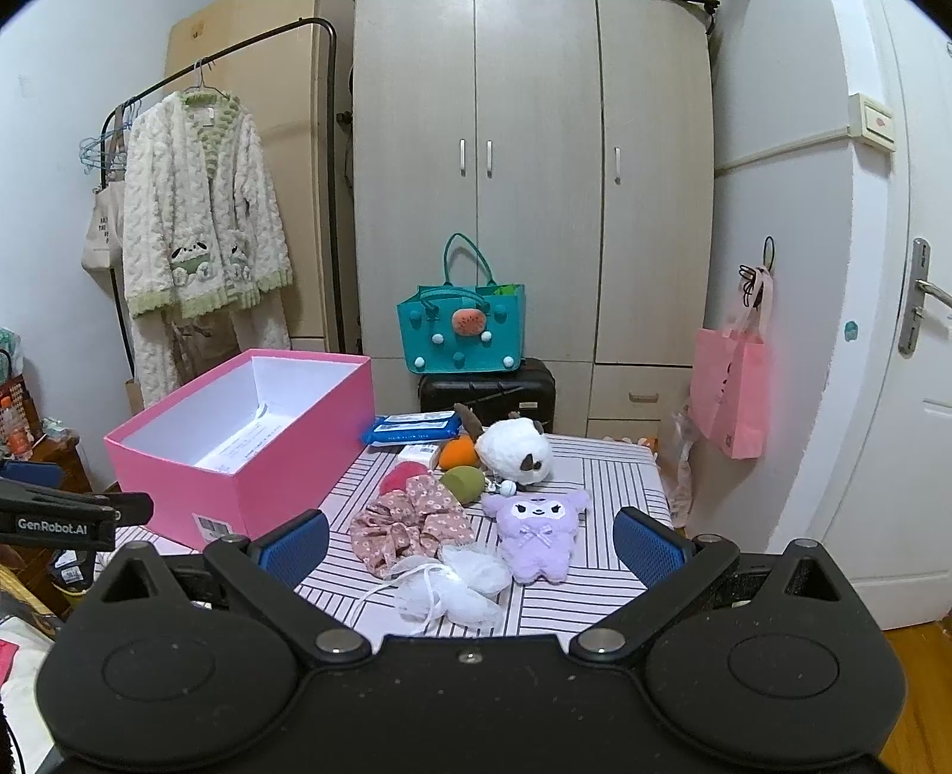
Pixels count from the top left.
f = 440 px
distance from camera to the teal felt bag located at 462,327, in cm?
102.7 centimeters
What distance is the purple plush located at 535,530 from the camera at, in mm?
367 millimeters
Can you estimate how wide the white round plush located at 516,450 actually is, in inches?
2.8 inches
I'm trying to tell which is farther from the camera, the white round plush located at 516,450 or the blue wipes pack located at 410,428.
the blue wipes pack
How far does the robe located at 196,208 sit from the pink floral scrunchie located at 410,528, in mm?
1030 millimeters
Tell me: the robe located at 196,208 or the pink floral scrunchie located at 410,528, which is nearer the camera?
the pink floral scrunchie
